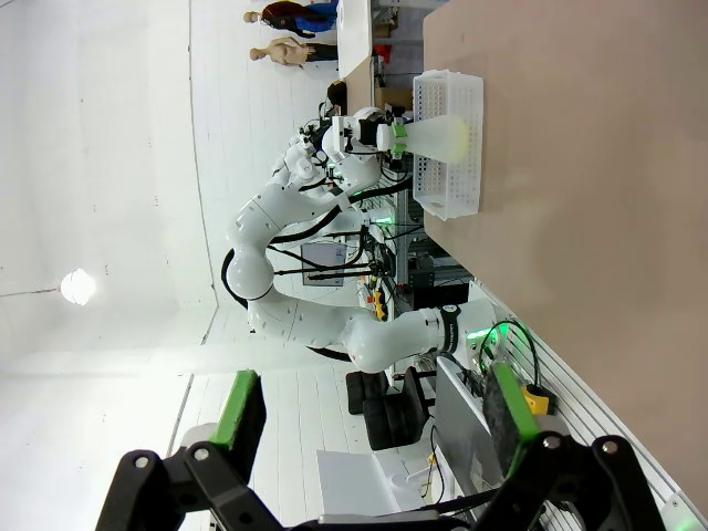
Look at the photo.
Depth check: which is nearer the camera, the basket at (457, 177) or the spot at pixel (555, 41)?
The spot at pixel (555, 41)
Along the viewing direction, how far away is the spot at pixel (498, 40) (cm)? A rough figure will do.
58 cm
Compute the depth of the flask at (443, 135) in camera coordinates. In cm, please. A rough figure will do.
71 cm
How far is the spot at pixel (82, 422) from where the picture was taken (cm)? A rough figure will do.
291 cm
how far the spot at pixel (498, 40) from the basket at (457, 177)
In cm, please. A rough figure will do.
27 cm
